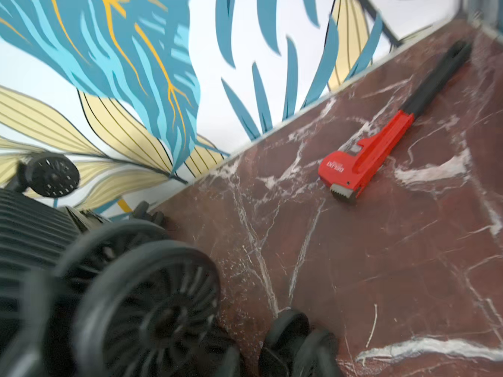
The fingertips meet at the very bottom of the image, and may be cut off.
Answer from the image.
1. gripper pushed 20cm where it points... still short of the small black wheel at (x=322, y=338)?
no
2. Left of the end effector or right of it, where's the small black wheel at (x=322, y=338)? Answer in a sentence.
Compared with the jaws, the small black wheel at (x=322, y=338) is off to the right.
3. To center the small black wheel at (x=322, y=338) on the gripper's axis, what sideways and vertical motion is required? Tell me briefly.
Shift 3.8cm to the right and 9.0cm down.
